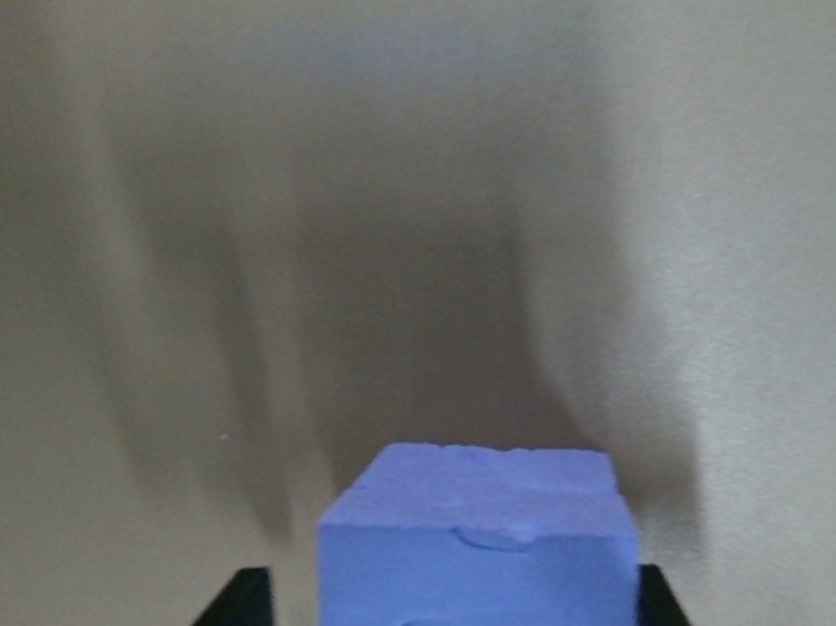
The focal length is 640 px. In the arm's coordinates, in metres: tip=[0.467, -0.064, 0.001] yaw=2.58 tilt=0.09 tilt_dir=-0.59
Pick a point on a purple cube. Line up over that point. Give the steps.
Purple cube: at (477, 593)
Spot straight below the gripper: (451, 580)
Offset right in the picture ≈ 0.012 m
Offset up in the picture ≈ 0.023 m (measured parallel to the ground, though from here the point appears below the landing spot)
Picture right, in the arm's axes = (cos(yaw), sin(yaw)) = (cos(2.58), sin(2.58)) = (-0.846, 0.533)
Picture up, in the arm's axes = (-sin(yaw), cos(yaw)) = (-0.533, -0.846)
Move = offset right × picture right + offset up × picture up = 0.012 × (-0.846, 0.533) + 0.023 × (-0.533, -0.846) = (-0.022, -0.013) m
Target = tip + move = (0.467, -0.064) + (-0.022, -0.013) = (0.445, -0.077) m
Length of the move = √((-0.022)² + (-0.013)²) = 0.026 m
Lined up before moving (within 0.02 m)? 0.026 ≥ 0.02, so no
